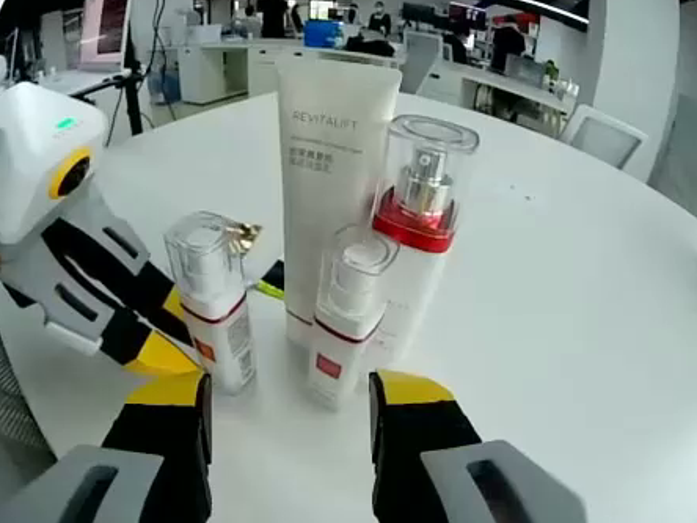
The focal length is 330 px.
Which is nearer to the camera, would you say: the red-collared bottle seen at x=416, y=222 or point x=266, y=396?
I'd say the red-collared bottle seen at x=416, y=222.
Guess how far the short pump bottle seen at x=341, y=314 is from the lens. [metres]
About 0.142 metres from the camera.
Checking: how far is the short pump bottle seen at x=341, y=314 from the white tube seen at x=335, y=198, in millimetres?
Around 54 millimetres, point to point.
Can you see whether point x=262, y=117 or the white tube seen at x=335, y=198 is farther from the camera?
Point x=262, y=117.
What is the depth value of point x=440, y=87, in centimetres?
195.4 centimetres.
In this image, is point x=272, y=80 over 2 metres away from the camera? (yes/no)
Yes.
